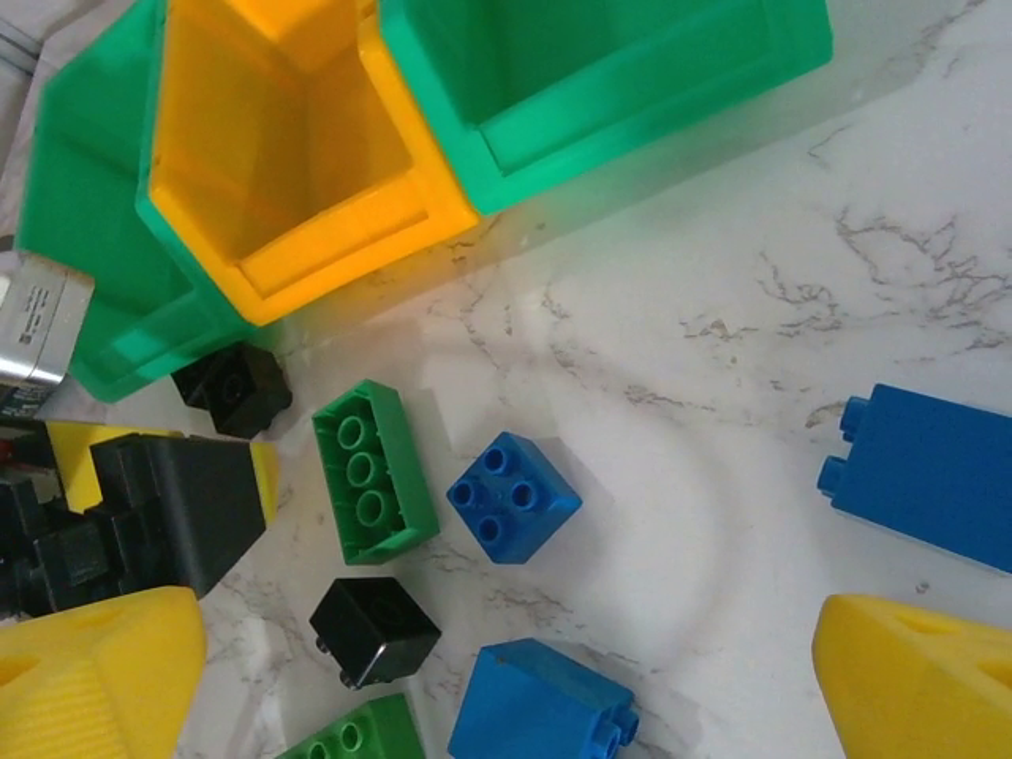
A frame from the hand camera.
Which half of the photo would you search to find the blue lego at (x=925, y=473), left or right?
Right.
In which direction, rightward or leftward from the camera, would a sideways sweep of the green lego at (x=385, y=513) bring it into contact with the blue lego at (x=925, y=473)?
Rightward.
